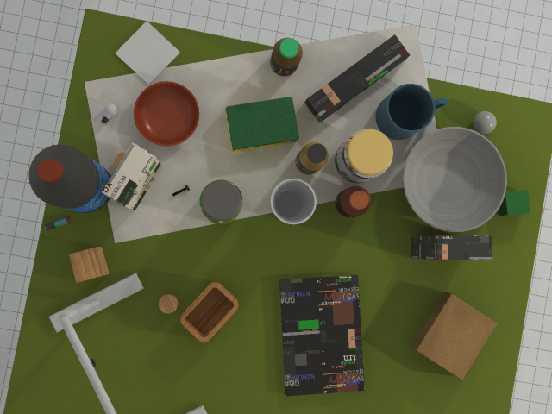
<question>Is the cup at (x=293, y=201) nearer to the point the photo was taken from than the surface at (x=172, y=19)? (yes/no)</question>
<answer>yes</answer>
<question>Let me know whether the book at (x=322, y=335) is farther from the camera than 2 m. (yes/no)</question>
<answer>no</answer>
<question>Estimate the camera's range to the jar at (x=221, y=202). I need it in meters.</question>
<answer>roughly 1.30 m</answer>
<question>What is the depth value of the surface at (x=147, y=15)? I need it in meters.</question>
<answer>roughly 2.11 m</answer>
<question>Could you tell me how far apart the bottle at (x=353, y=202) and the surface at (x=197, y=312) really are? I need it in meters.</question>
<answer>roughly 0.33 m</answer>
